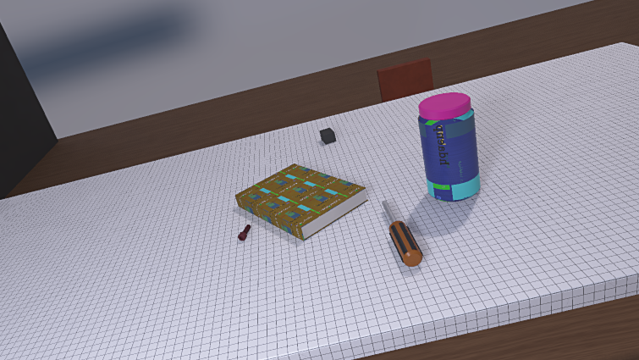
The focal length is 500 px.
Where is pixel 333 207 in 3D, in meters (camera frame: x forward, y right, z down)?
(0.745, 0.020, 0.042)

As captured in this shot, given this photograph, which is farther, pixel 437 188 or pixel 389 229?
pixel 437 188

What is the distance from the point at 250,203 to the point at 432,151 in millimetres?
306

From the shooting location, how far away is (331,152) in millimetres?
990

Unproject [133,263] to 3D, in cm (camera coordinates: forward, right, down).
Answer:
(77.4, -29.5, 13.1)

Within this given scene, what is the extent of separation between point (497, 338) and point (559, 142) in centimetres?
102.7

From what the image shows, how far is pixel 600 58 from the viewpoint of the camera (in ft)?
3.675

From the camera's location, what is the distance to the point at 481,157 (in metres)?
0.833

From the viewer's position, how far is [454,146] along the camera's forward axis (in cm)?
68.5

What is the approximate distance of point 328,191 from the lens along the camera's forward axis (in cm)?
79.6

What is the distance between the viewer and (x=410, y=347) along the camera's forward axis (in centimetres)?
168.8

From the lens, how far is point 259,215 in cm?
81.2

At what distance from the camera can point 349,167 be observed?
0.912 meters

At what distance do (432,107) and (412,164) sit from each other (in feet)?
0.641

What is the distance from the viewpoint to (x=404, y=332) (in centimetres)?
53.3

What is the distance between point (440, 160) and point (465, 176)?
42mm

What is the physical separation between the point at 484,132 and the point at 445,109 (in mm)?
283

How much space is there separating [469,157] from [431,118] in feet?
0.257

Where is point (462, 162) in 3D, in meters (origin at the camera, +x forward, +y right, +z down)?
(0.696, 0.196, -0.024)
